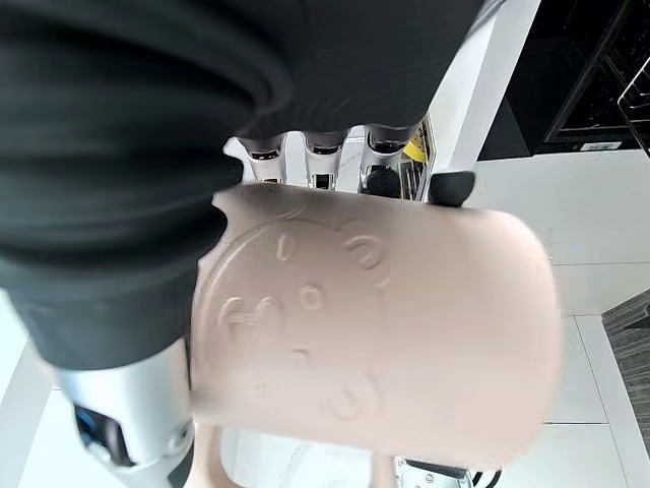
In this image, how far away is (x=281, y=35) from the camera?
0.055 meters

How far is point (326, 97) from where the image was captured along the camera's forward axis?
0.246 feet

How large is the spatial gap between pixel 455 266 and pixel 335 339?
0.117 feet

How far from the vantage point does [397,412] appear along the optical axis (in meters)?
0.081

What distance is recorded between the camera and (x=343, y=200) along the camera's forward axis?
9.4 cm

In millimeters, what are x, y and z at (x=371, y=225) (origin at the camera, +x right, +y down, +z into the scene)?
(17, -9, 87)

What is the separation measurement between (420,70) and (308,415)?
0.296 ft

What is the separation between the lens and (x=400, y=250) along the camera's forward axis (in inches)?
3.31

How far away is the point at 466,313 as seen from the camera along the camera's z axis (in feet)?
0.252

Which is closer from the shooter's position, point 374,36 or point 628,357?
point 374,36

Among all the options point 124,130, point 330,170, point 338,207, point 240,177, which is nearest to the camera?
point 124,130

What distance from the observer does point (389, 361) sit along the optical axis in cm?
8.0

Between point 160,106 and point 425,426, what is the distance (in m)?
0.088

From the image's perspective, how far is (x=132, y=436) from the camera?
0.066 meters

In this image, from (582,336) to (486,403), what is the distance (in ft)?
4.582

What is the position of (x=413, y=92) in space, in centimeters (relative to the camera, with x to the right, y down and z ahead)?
(2.6, -4.2, 8.0)

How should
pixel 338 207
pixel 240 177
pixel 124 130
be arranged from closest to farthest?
pixel 124 130 < pixel 240 177 < pixel 338 207

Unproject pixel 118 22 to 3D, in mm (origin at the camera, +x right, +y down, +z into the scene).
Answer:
(-24, -29, 40)

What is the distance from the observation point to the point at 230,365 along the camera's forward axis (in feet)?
0.268

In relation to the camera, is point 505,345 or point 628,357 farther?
point 628,357

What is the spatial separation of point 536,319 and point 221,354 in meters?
0.077

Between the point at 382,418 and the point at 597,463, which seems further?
the point at 597,463
